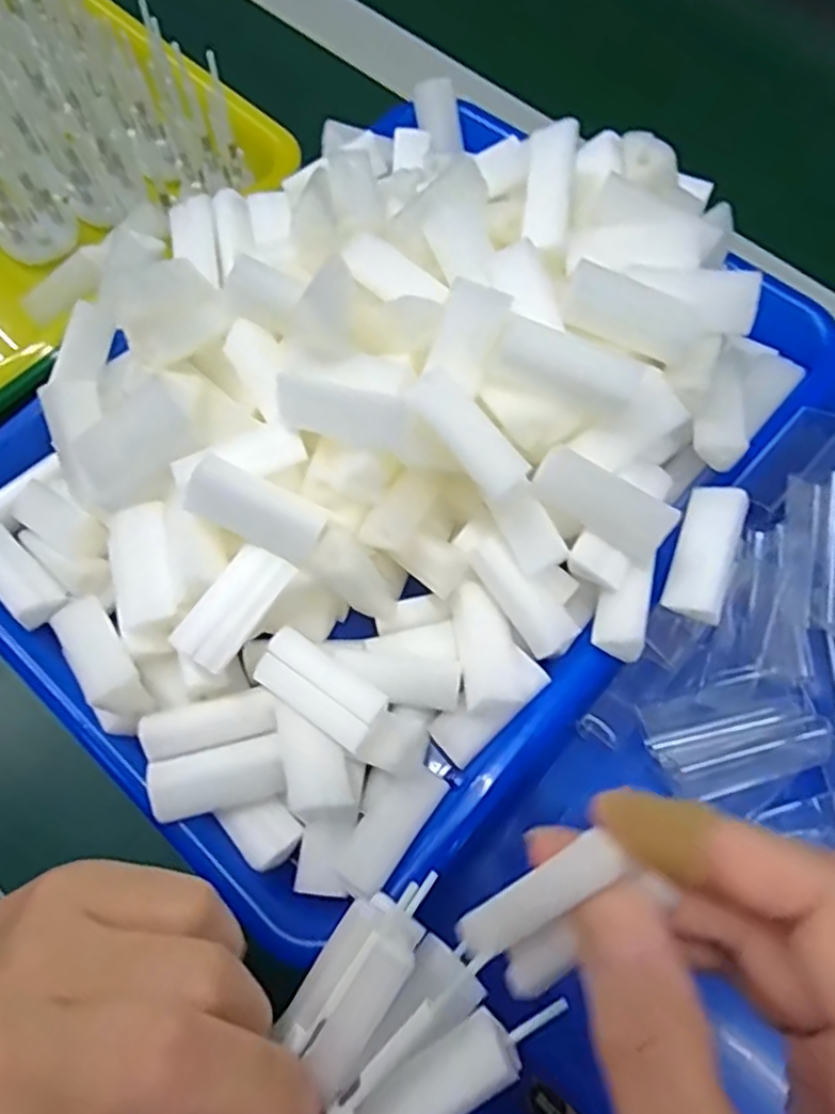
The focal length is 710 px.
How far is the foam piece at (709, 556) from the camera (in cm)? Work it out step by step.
Endpoints: (725, 487), (688, 617)
True size: about 4.7 cm
Size in the image = sqrt((725 - 688)^2 + (617 - 487)^2) = 135 px
Distance = focal length * true size / size in the image = 710 * 4.7 / 135 = 24.7 cm
